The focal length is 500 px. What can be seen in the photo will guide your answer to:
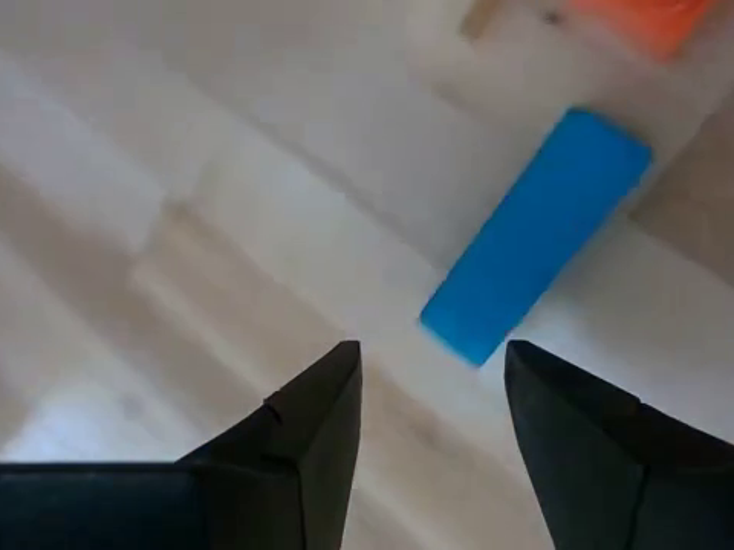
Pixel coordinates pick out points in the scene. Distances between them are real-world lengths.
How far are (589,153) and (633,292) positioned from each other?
0.043 m

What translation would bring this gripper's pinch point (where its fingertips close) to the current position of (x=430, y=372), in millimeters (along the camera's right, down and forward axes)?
(7, 13, 60)

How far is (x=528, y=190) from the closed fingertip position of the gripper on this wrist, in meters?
0.058

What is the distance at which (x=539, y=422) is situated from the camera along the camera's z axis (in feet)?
0.282

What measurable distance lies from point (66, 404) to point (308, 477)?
244 millimetres

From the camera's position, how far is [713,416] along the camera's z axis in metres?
0.134

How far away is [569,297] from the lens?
146 mm

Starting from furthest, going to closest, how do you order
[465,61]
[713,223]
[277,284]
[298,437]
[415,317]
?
[277,284], [415,317], [465,61], [713,223], [298,437]

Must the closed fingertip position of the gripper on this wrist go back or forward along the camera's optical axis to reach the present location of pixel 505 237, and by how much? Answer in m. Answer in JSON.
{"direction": "forward", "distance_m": 0.029}

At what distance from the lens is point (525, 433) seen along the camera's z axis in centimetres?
9.4

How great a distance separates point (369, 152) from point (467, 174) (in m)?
0.034

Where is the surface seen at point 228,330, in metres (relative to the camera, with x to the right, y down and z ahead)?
(-0.056, 0.023, 0.203)

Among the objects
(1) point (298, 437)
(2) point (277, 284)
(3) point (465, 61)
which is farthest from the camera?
(2) point (277, 284)

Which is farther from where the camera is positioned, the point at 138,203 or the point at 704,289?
the point at 138,203

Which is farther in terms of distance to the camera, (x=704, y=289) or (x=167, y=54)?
(x=167, y=54)

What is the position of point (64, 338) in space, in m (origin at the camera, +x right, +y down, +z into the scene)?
(-0.148, 0.031, 0.246)

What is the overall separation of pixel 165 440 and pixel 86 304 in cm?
7.4

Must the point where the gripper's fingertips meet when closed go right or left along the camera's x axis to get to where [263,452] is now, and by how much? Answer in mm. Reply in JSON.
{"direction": "left", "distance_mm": 27}

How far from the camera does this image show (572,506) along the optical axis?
0.074 m

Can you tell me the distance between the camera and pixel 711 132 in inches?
4.90

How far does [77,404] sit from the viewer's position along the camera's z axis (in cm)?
25.1

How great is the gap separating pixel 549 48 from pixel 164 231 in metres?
0.159

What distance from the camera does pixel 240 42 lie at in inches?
7.04

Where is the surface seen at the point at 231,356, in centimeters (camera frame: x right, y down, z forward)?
(-5.5, 3.3, 20.4)

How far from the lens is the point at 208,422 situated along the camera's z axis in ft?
0.707

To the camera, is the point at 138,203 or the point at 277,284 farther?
the point at 138,203

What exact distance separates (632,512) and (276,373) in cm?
15.4
